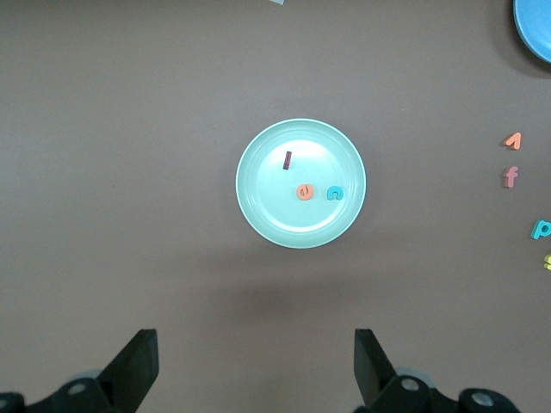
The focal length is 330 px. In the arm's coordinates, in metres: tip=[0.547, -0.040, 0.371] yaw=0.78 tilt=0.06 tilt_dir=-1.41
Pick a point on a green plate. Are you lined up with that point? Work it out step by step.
Green plate: at (325, 161)
Going straight down, the gripper lands at: (279, 218)
Error right in the picture ≈ 0.074 m
Error up in the picture ≈ 0.087 m
Picture right, in the arm's axes = (cos(yaw), sin(yaw)) = (cos(0.78), sin(0.78)) = (0.711, 0.703)
Picture up, in the arm's axes = (-sin(yaw), cos(yaw)) = (-0.703, 0.711)
Move = error right × picture right + error up × picture up = 0.074 × (0.711, 0.703) + 0.087 × (-0.703, 0.711) = (-0.009, 0.114) m
Goal = tip + move = (0.547, -0.040) + (-0.009, 0.114) = (0.538, 0.074) m
Distance to move = √((-0.009)² + 0.114²) = 0.114 m
Lined up (within 0.02 m)? 0.114 ≥ 0.02, so no
